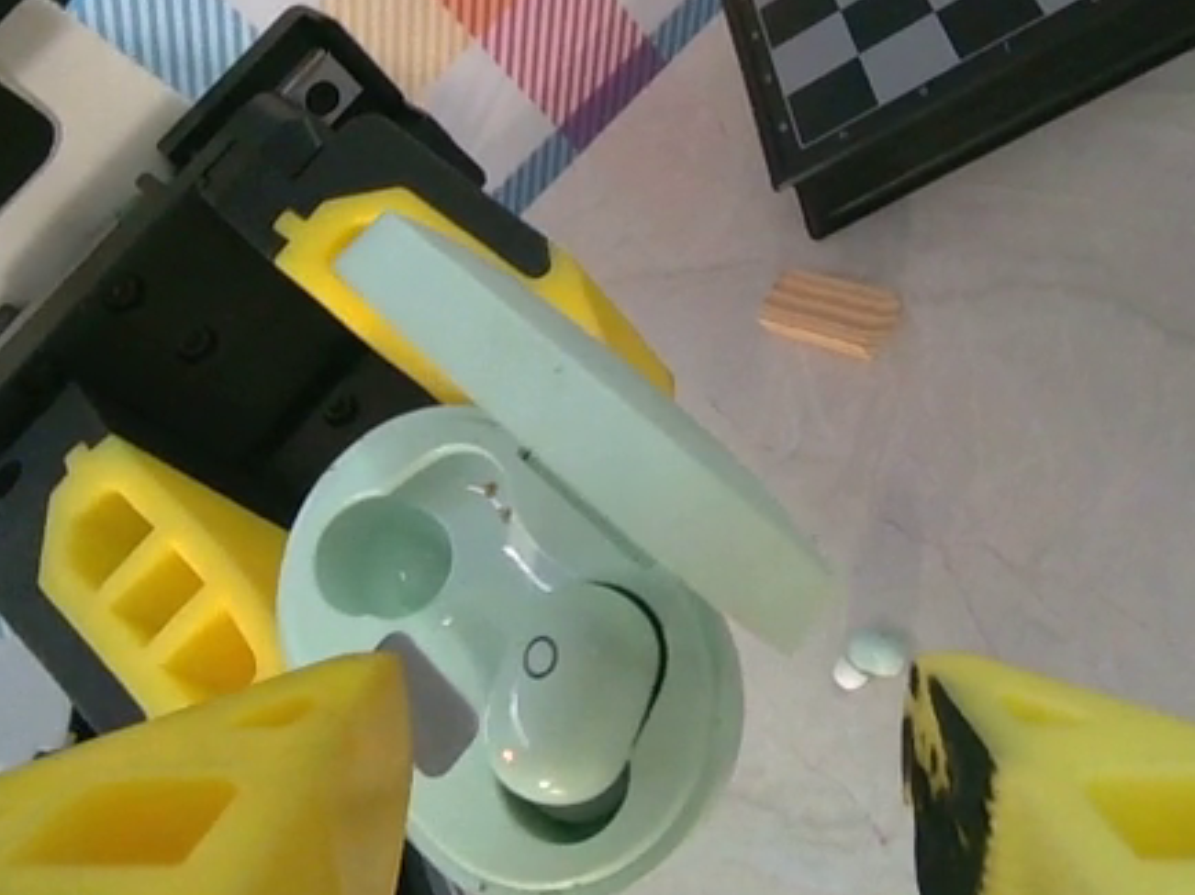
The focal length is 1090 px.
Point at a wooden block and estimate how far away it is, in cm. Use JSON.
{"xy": [830, 312], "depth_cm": 48.0}
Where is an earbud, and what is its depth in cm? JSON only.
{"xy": [574, 695], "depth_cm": 10.5}
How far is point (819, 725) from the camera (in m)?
0.392
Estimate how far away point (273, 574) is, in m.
0.140
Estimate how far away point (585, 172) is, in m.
0.670
